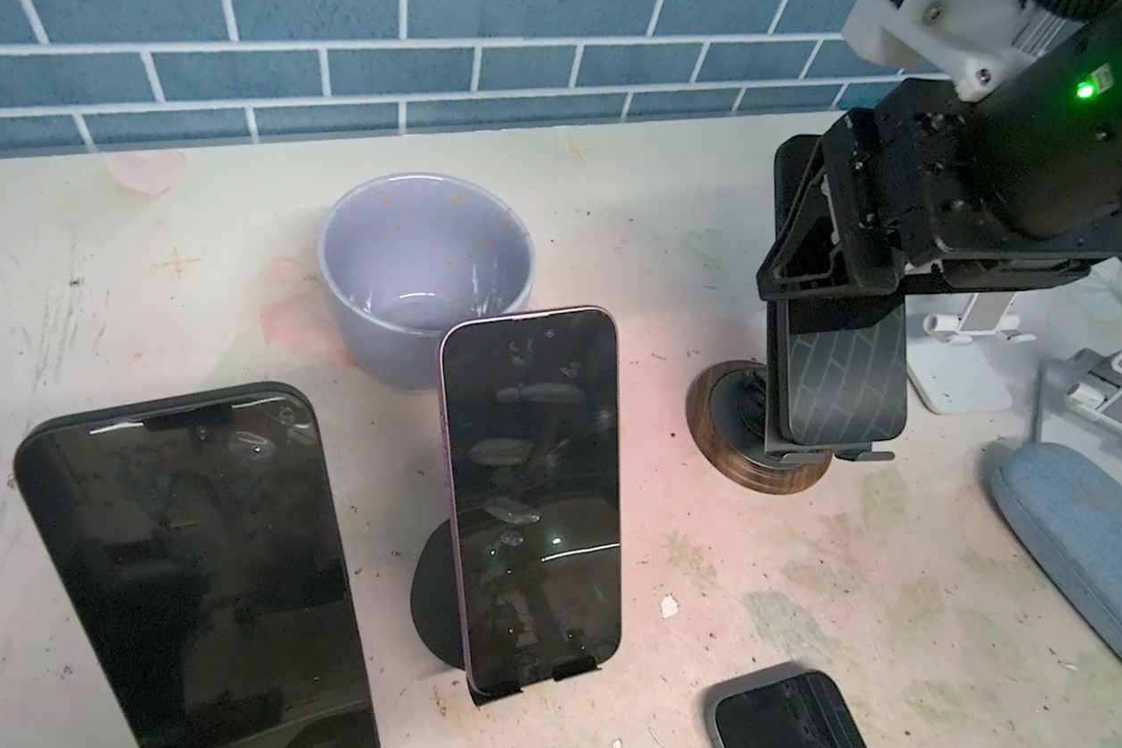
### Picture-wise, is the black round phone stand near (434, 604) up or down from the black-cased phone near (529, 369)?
down

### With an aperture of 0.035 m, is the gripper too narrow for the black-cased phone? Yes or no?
Yes

